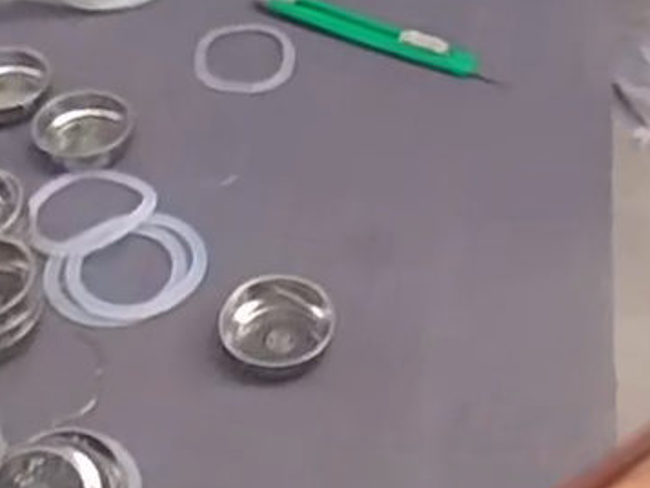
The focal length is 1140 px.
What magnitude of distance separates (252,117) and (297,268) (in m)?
0.109

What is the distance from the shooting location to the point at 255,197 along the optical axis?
0.522 meters

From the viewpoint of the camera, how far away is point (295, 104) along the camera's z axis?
0.562m

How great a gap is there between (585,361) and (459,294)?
5.9cm

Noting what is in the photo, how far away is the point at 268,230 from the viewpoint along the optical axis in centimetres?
49.9

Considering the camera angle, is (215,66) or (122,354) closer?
(122,354)

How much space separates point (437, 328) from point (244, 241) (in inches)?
3.66

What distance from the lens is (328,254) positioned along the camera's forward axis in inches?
18.98

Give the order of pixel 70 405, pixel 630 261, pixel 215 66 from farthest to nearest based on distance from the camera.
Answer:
1. pixel 630 261
2. pixel 215 66
3. pixel 70 405

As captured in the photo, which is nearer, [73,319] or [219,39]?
[73,319]

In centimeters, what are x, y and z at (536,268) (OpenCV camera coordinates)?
(9.1, 1.1, 48.6)

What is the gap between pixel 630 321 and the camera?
134.4 cm

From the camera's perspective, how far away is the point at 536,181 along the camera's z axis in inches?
20.62

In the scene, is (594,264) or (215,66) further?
(215,66)

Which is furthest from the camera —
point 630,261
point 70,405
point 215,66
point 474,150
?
point 630,261

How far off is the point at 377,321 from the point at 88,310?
11.9 cm

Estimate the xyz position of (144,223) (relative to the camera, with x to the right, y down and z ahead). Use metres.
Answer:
(-0.079, -0.009, 0.509)

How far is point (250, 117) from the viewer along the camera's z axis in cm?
55.8

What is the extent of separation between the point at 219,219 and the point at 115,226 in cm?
4.5

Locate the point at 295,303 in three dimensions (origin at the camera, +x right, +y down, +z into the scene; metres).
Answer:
(-0.012, 0.024, 0.469)

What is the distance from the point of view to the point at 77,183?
1.734 feet

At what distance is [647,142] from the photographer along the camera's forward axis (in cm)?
154.7

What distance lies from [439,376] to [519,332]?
0.038 metres
